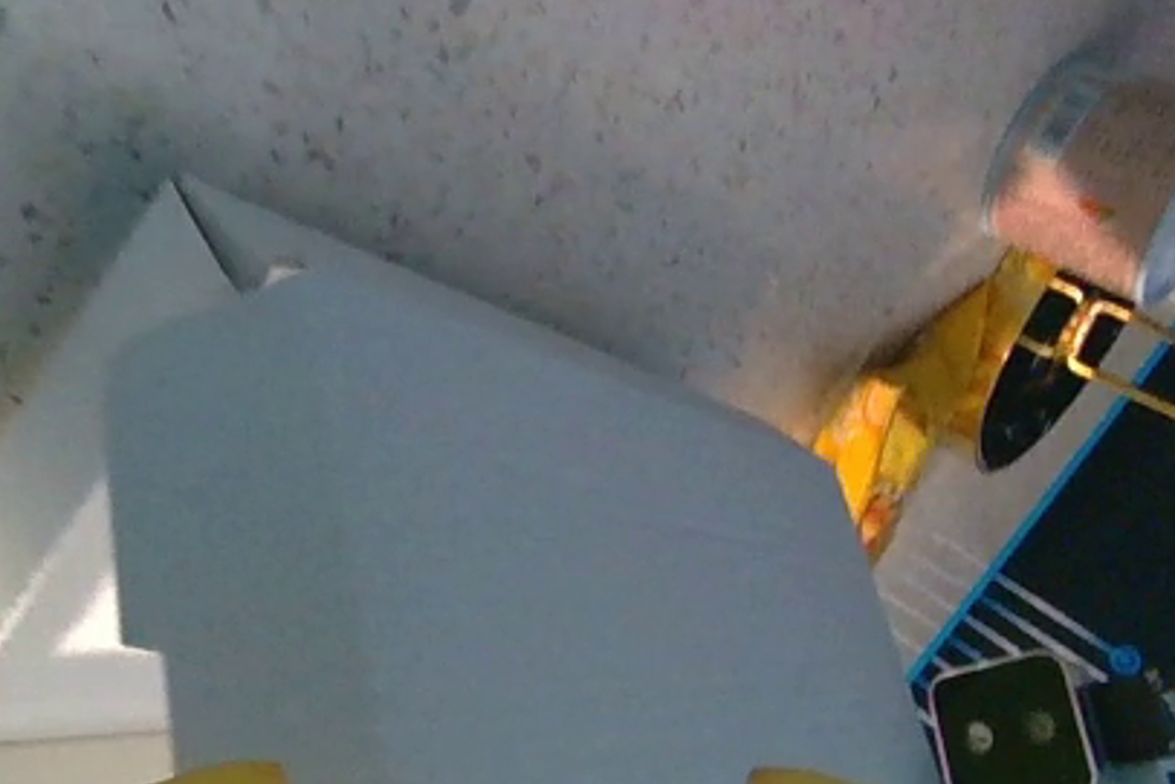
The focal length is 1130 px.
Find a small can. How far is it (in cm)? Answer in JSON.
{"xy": [1124, 175], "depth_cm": 37.9}
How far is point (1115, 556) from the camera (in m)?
0.767
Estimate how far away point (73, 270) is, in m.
0.184
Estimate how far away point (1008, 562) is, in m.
0.796
